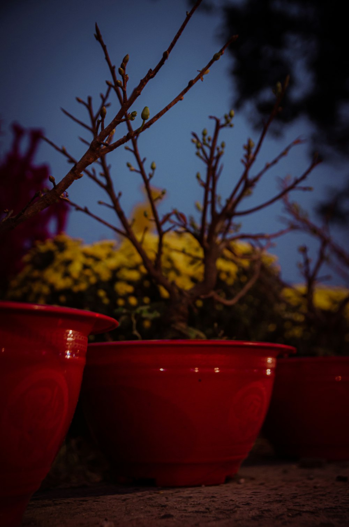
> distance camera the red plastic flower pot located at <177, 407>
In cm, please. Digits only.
88.0
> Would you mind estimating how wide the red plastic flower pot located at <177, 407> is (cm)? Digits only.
28.6
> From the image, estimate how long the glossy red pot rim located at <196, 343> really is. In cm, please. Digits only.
31.9
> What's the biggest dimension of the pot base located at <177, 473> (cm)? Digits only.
19.3
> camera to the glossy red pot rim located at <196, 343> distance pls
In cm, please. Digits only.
88.4
